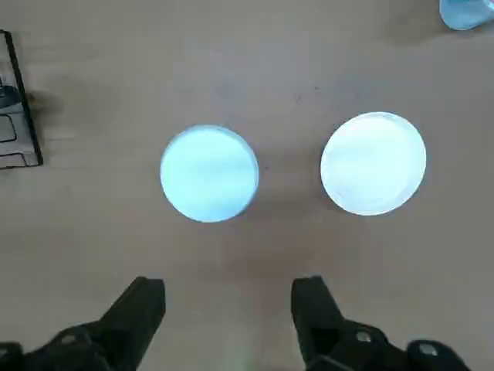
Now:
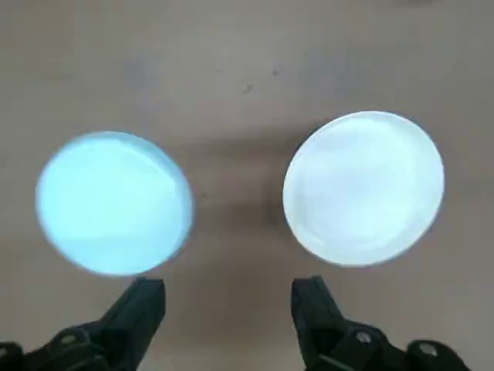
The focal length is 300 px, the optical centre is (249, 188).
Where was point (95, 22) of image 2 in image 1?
[204, 56]
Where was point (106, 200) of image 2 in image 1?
[205, 168]
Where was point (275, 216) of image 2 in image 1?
[313, 183]
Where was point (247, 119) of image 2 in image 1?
[296, 117]
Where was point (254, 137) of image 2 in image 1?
[300, 129]
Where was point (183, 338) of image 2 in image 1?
[244, 272]
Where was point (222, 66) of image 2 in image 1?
[282, 83]
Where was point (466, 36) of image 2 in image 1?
[438, 65]
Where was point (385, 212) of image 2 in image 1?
[387, 180]
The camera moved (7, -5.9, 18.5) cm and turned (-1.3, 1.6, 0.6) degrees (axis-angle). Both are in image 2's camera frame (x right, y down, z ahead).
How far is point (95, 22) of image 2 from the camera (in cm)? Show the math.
In image 1: (204, 56)
Lens distortion: small
Corrected for the turn = (204, 56) rotated by (1.3, -1.6, -0.6) degrees = (193, 48)
Parallax in x = 193 − 95 = 98 px
Pixels from centre = 193 − 249 = -56 px
Depth = (focal length × move right − pixels from centre × move ahead) / parallax = (300 × 7 − (-56) × 18.5) / 98 = (2100 − (-1036)) / 98 = 3136 / 98 = 32.0 cm
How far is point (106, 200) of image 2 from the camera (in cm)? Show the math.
In image 1: (205, 168)
Lens distortion: small
Corrected for the turn = (205, 168) rotated by (1.3, -1.6, -0.6) degrees = (196, 162)
Parallax in x = 196 − 106 = 90 px
Pixels from centre = 196 − 249 = -53 px
Depth = (focal length × move right − pixels from centre × move ahead) / parallax = (300 × 7 − (-53) × 18.5) / 90 = (2100 − (-980.5)) / 90 = 3080.5 / 90 = 34.2 cm
